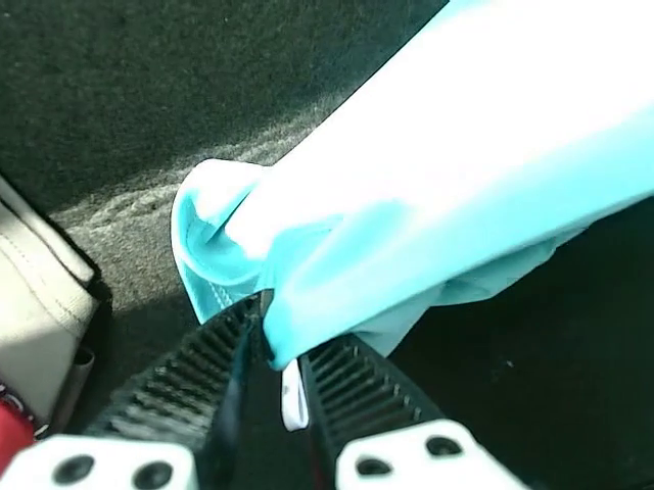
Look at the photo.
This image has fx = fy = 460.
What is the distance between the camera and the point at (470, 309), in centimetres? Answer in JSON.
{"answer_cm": 21.2}

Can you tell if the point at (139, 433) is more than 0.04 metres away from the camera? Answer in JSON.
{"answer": true}

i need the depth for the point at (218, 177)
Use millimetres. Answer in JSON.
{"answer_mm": 178}

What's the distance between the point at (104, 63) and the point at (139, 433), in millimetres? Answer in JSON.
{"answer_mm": 149}

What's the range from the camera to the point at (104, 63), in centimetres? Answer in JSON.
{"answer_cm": 17.8}

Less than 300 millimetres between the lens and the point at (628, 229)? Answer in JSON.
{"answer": true}

